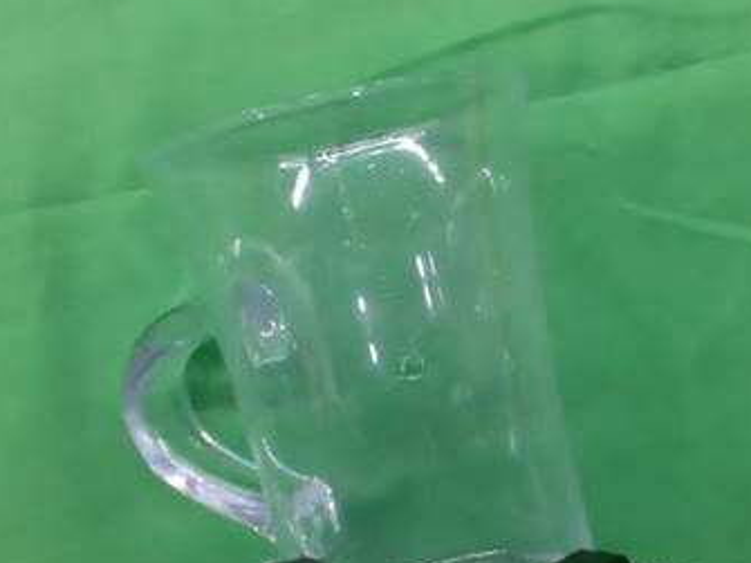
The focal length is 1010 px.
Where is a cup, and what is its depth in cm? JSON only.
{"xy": [346, 196], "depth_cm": 23.9}
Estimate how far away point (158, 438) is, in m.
0.252
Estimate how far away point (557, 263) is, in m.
0.266
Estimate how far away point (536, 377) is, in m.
0.251
